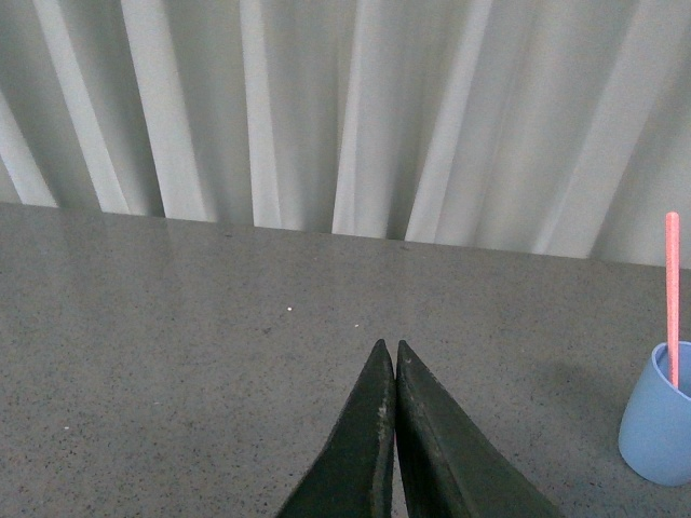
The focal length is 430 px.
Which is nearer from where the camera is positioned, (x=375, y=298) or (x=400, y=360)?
(x=400, y=360)

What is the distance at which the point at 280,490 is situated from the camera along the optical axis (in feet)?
1.103

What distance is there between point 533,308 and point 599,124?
247 millimetres

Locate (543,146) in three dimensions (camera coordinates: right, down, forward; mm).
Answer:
(267, -160, 577)

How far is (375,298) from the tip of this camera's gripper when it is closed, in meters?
0.454

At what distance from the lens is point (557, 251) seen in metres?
0.658

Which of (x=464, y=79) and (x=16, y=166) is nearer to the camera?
(x=464, y=79)

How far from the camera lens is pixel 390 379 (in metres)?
0.083

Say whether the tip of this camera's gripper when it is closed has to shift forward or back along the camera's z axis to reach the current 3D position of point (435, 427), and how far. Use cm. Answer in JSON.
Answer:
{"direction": "back", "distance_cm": 3.2}

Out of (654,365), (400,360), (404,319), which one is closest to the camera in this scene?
(400,360)

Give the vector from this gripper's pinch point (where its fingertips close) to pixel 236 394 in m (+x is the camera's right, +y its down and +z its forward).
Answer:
(-0.113, 0.103, 0.313)

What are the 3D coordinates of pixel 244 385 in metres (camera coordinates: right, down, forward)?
(-0.099, 0.119, 0.424)

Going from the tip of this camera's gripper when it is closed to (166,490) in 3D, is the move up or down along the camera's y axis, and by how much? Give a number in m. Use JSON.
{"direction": "down", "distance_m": 0.154}

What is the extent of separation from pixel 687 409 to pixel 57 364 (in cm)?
55.5

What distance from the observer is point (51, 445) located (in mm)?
362

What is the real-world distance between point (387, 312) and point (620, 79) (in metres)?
0.394

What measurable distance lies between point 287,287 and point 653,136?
0.518 metres

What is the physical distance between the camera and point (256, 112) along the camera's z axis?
0.584m

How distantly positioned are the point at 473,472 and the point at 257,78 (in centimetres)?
57.5

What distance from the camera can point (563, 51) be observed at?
510 mm

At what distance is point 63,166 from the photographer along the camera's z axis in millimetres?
720

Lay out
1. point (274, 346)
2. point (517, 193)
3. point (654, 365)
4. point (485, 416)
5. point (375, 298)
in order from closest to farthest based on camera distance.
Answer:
point (654, 365), point (485, 416), point (274, 346), point (375, 298), point (517, 193)

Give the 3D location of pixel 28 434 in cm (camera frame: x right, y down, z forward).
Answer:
(-27.4, 14.6, 36.9)

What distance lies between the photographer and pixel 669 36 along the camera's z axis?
1.563 ft

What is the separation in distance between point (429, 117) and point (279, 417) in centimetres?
42.4

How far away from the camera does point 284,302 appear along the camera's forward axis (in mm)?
541
